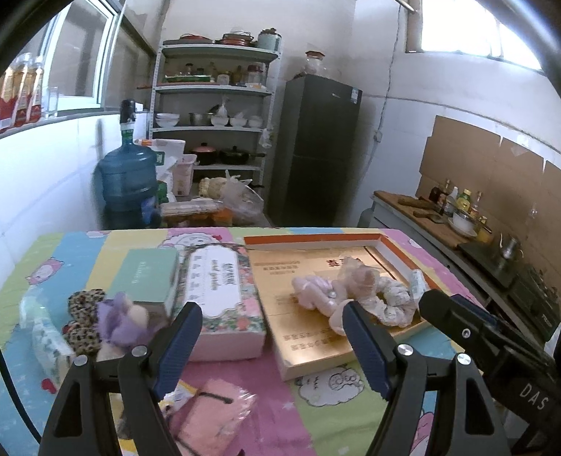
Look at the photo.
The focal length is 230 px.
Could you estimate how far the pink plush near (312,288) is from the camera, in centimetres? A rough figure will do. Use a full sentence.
The range from the camera to the pink plush near (312,288) is 26 centimetres.

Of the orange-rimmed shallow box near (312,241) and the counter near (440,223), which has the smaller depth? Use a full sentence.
Of the orange-rimmed shallow box near (312,241) and the counter near (440,223), the lower depth value goes to the orange-rimmed shallow box.

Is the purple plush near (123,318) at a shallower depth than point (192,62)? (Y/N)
Y.

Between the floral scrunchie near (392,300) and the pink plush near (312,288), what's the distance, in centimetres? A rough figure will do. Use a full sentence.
The segment joining the floral scrunchie near (392,300) and the pink plush near (312,288) has a length of 13 centimetres.

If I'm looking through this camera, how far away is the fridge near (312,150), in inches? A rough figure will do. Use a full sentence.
The camera is separated from the fridge near (312,150) by 72 inches.

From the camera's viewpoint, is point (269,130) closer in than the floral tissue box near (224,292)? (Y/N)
N.

